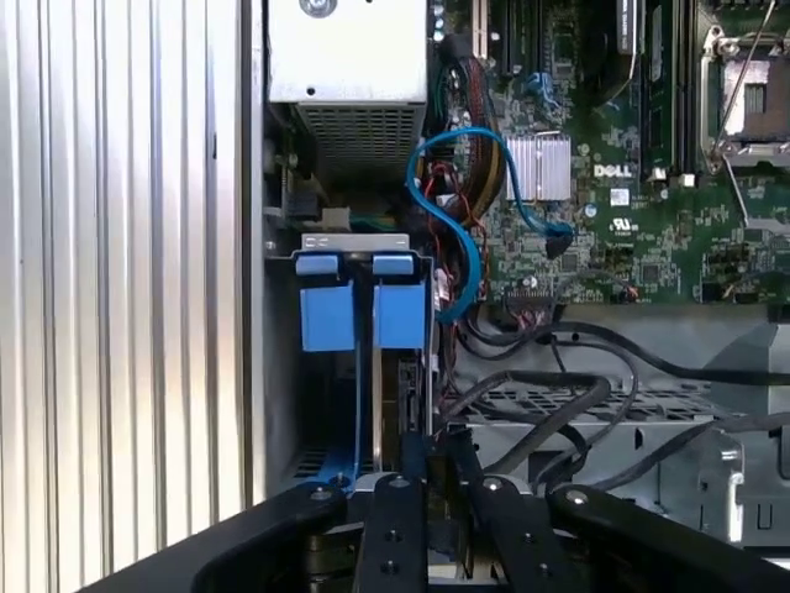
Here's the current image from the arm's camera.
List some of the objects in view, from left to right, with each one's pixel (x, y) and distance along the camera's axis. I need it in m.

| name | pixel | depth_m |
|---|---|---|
| corrugated metal panel | [121, 426] | 0.341 |
| black cable | [465, 342] | 0.339 |
| black cable | [469, 321] | 0.332 |
| silver heat sink | [543, 163] | 0.324 |
| black cable | [548, 475] | 0.249 |
| black cable | [564, 284] | 0.330 |
| black cable | [627, 476] | 0.247 |
| green motherboard | [648, 206] | 0.333 |
| CPU socket | [744, 80] | 0.329 |
| black cable | [760, 378] | 0.258 |

